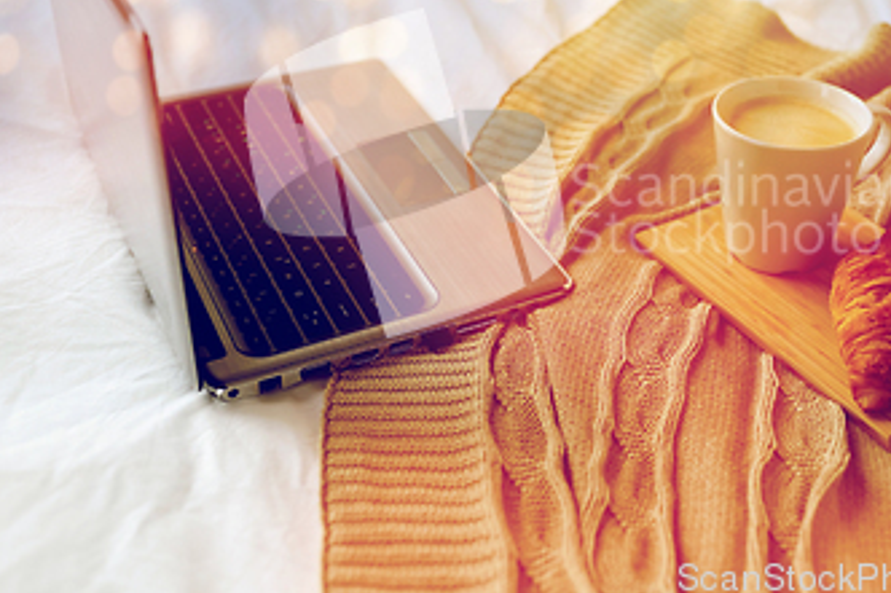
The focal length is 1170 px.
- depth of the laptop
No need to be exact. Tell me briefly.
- Looks like 69cm.
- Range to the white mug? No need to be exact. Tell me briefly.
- About 59cm from the camera.
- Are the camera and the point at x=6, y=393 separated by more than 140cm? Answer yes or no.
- no
